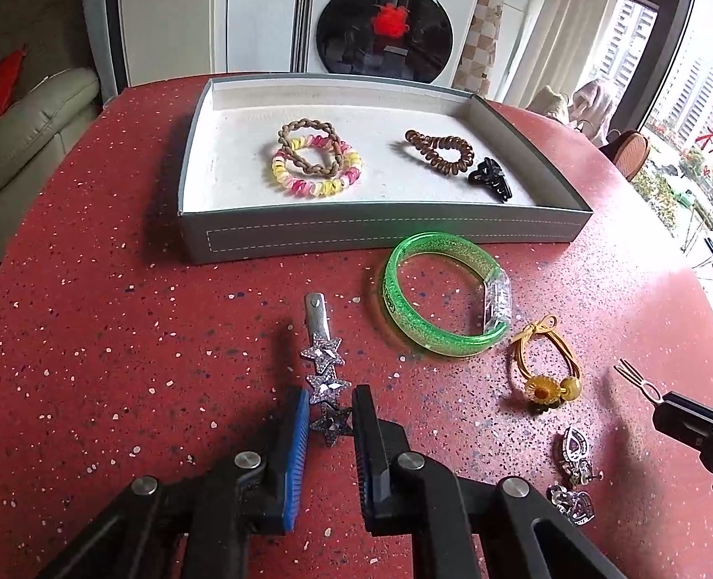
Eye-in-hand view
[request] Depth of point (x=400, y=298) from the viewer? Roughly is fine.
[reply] Depth: 16 centimeters.
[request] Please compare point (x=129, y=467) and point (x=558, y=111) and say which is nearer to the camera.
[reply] point (x=129, y=467)
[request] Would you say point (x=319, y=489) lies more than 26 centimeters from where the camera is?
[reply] no
